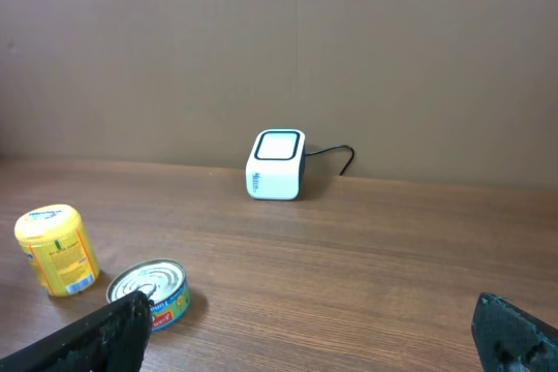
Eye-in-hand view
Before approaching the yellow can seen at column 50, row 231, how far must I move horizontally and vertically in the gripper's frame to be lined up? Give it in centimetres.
left: 26.7 cm and down: 11.2 cm

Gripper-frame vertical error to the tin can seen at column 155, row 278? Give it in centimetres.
down: 15.7 cm

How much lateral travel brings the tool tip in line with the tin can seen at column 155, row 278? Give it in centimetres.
left: 16.1 cm

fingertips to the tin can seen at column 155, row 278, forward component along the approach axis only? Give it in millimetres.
~197 mm

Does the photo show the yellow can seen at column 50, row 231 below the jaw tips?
no

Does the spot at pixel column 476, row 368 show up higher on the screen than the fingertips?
no

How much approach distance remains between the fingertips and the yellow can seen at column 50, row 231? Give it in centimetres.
~21.2 cm

